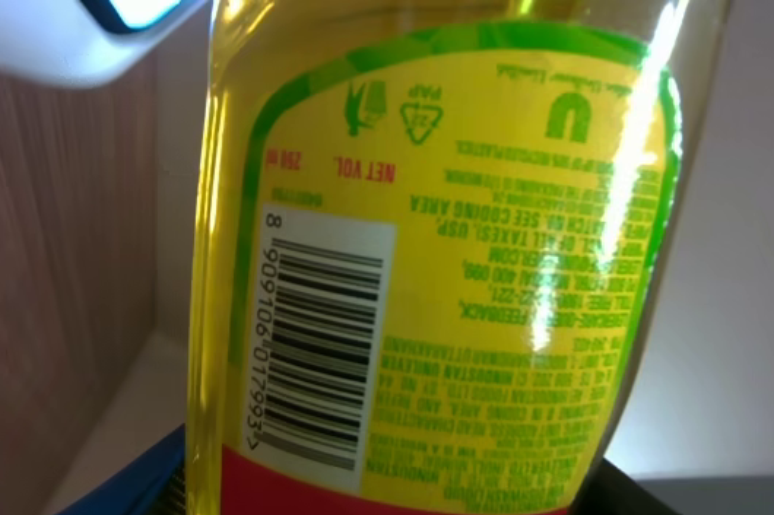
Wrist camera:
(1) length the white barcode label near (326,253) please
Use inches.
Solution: close to 1.3 inches
